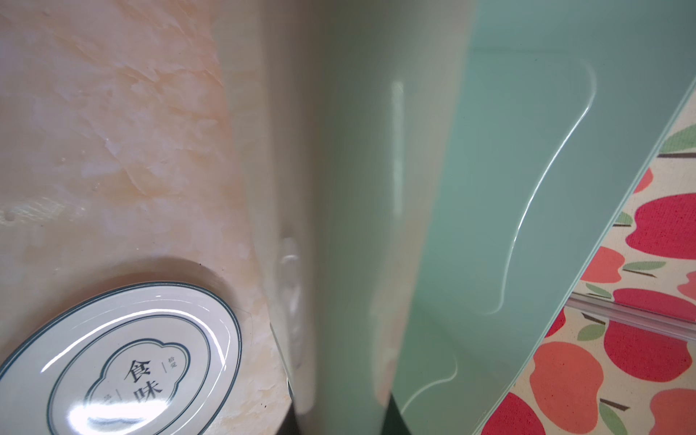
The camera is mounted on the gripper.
The camera sees the point at (110, 356) at a depth of 9 inches.
The camera sees the point at (207, 278) at a depth of 11 inches.
The camera sees the point at (205, 419) at a depth of 11 inches.
The camera sees the point at (182, 268) at a depth of 10 inches.
The camera sees the point at (167, 71) at a depth of 9 inches.
The camera sees the point at (589, 333) at a depth of 25 inches.
The camera sees the point at (84, 333) at a depth of 8 inches.
Between the point at (182, 268) and the point at (589, 333), the distance is 36 inches.
